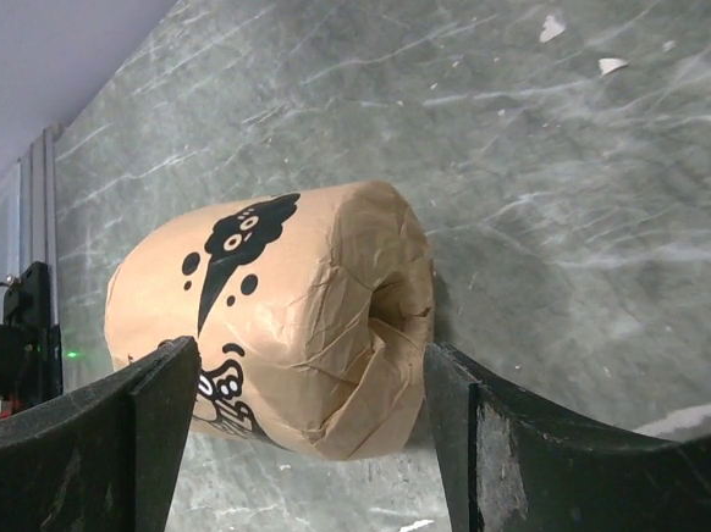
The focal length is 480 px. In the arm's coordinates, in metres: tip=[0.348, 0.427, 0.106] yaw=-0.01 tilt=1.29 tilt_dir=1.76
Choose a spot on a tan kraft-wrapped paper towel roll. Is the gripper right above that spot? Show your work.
Tan kraft-wrapped paper towel roll: pixel (302, 295)
Where the gripper would land: (319, 343)
Offset right in the picture ≈ 0.000 m
Offset up in the picture ≈ 0.013 m
Picture right, in the arm's axes = (cos(yaw), sin(yaw)) = (cos(-0.01), sin(-0.01)) = (1.000, -0.010)
Picture up, in the arm's axes = (-sin(yaw), cos(yaw)) = (0.010, 1.000)
Move = offset right × picture right + offset up × picture up = 0.000 × (1.000, -0.010) + 0.013 × (0.010, 1.000) = (0.000, 0.013) m
Goal = tip + move = (0.348, 0.427) + (0.000, 0.013) = (0.348, 0.440) m
Length of the move = √(0.000² + 0.013²) = 0.013 m
Lined up (within 0.02 m)? 0.013 < 0.02, so yes
